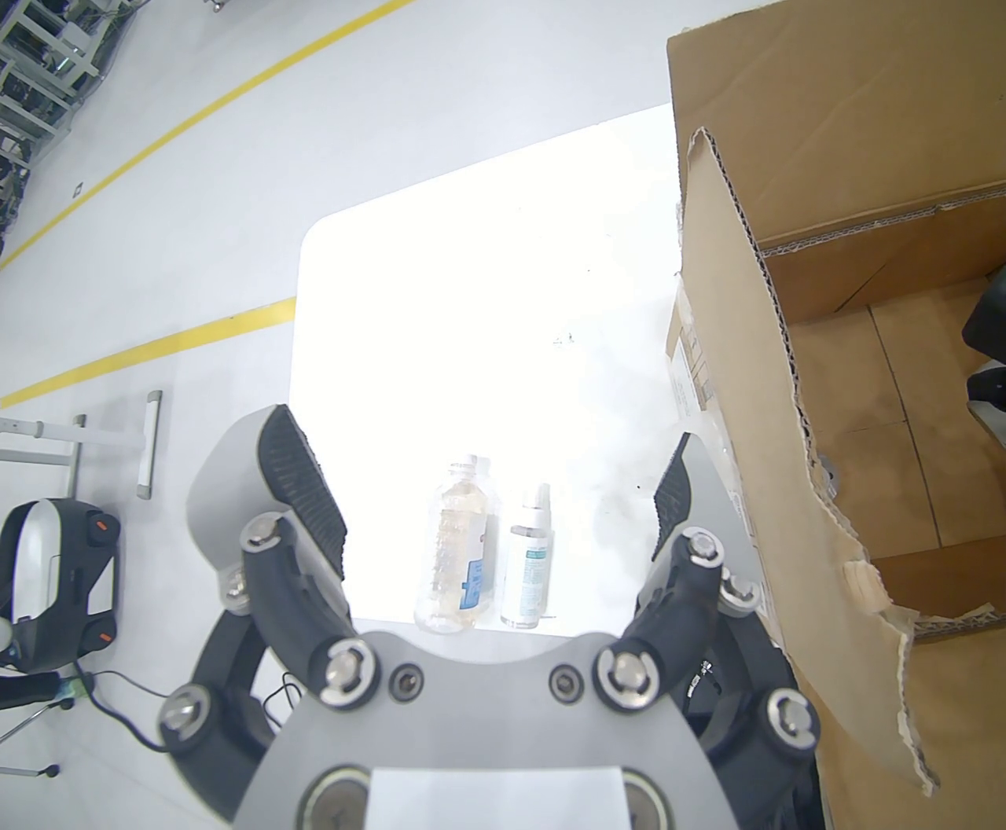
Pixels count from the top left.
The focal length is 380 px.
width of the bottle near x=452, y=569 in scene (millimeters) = 58
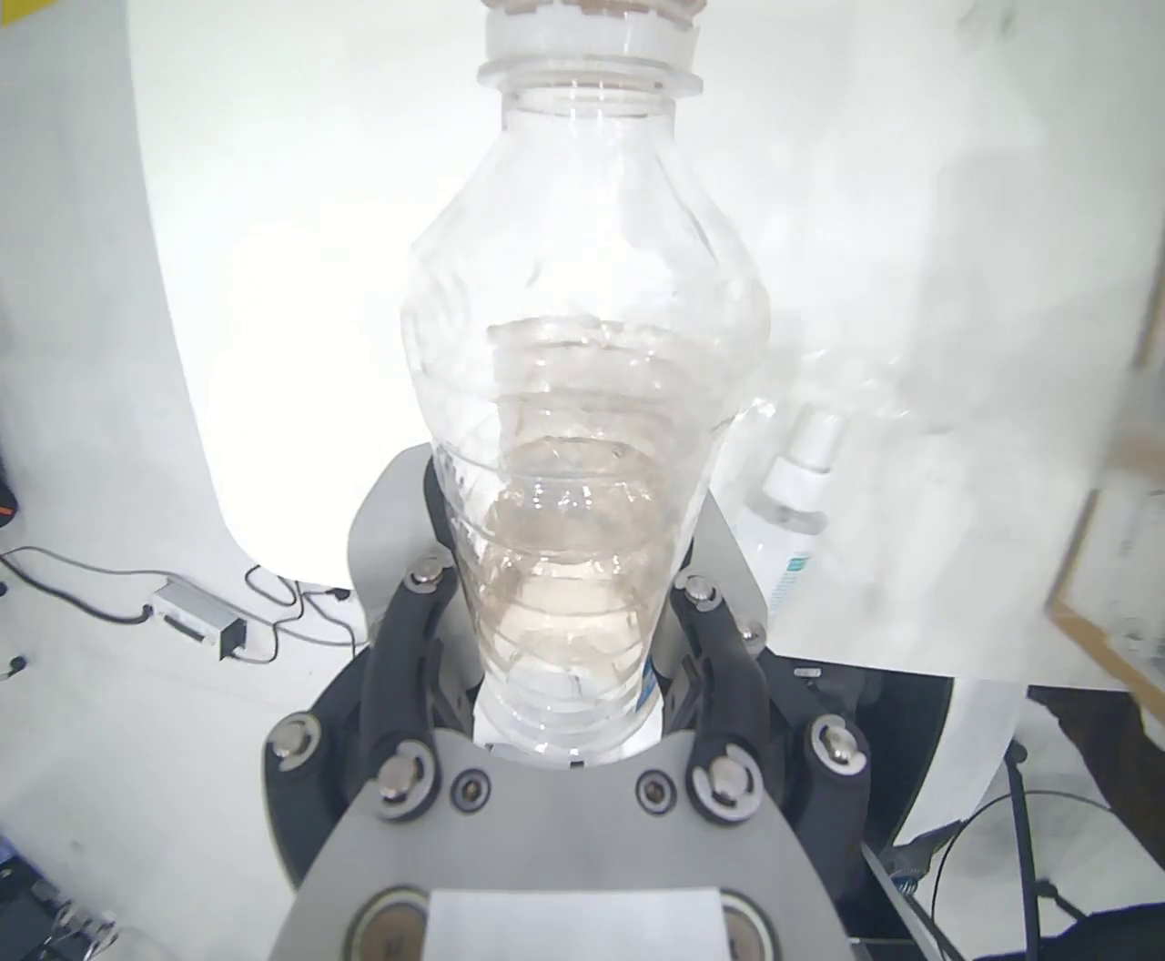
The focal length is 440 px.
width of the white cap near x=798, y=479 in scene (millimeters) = 20
